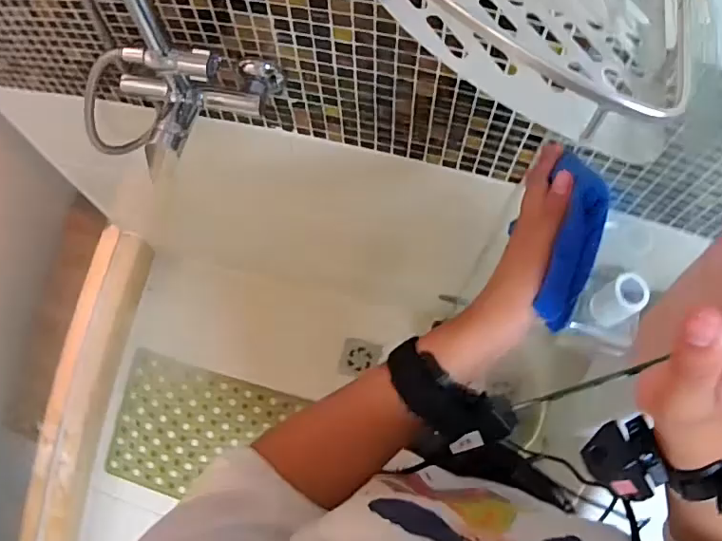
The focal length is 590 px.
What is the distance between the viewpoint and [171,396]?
4.575 ft

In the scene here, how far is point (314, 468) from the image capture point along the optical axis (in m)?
0.38

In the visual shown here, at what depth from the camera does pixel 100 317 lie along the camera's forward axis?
4.451ft

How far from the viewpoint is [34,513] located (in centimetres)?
116.2

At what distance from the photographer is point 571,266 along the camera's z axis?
1.123 feet

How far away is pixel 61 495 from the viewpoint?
3.960 ft

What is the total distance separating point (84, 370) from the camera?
4.306 feet

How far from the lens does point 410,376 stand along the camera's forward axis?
0.38 meters
